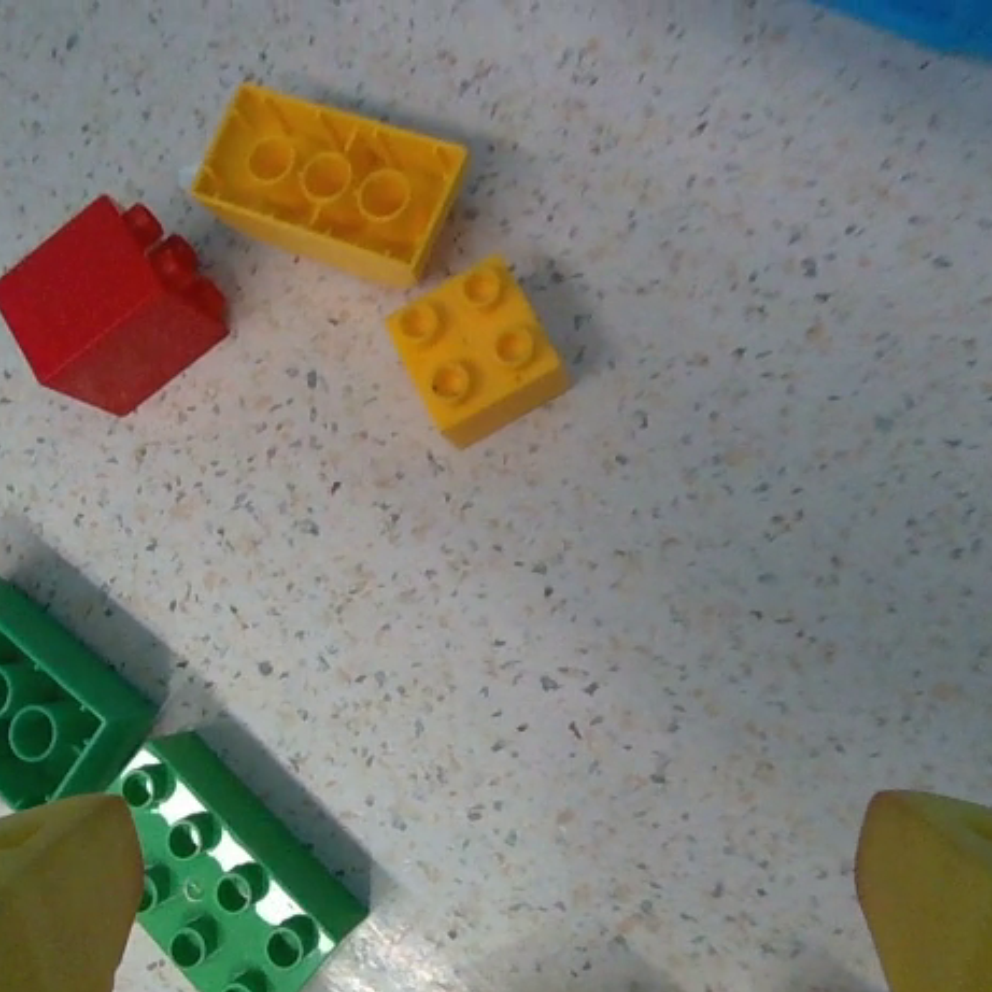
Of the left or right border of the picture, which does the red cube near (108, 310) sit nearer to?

left

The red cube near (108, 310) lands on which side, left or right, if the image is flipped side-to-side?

right

